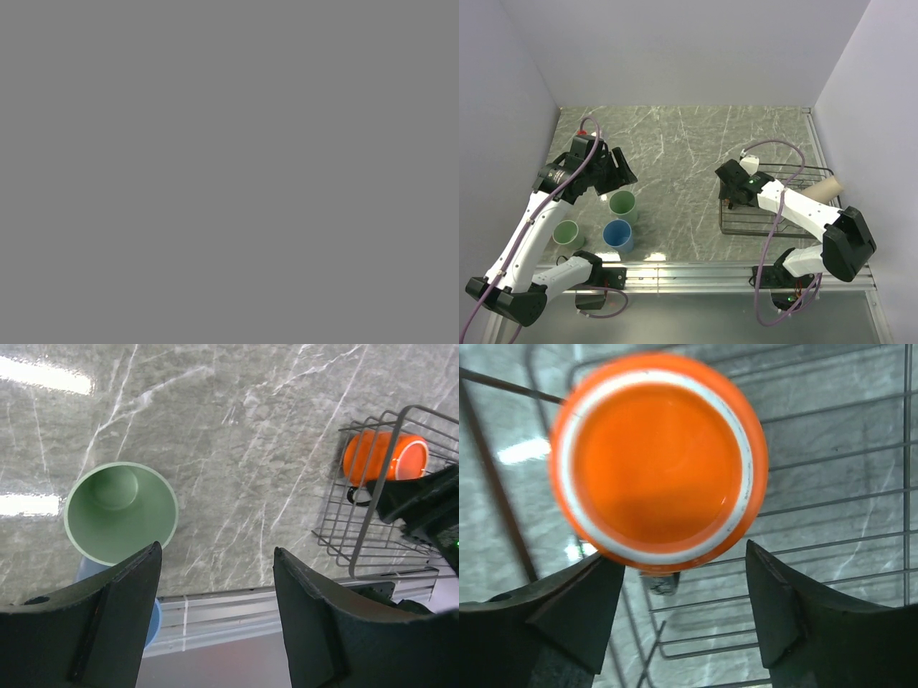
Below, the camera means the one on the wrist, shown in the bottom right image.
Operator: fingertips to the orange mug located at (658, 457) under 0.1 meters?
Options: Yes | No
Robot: Yes
